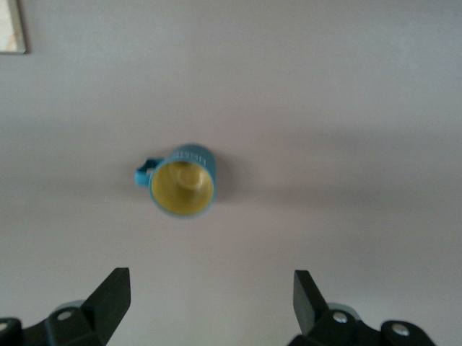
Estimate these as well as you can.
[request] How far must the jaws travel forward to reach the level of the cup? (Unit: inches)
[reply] 11.2 in
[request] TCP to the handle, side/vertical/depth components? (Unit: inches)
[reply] Left by 4.1 in, then up by 1.3 in, then forward by 8.0 in
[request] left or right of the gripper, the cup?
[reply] Left
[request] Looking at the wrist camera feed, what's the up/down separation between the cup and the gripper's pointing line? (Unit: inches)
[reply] Up by 0.7 in
